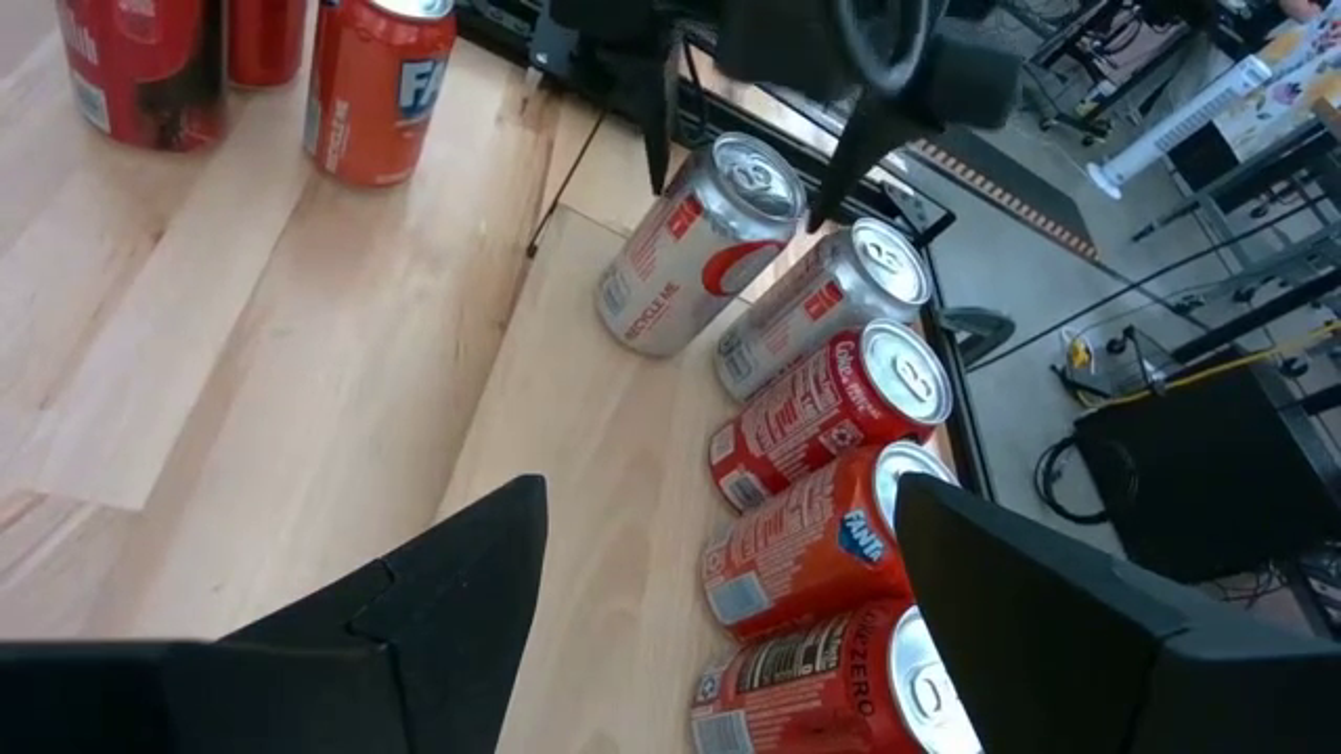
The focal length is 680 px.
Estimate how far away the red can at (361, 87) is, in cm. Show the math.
Real size ≈ 6.5 cm
Endpoints: (310, 82), (435, 96)
Apparent size = √((435 − 310)² + (96 − 82)²) = 126 px
Depth = focal length × real size ÷ apparent size = 680 × 6.5 ÷ 126 = 35.1 cm
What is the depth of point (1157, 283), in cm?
355.4
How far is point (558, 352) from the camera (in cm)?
36.7
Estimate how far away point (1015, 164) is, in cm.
343.5
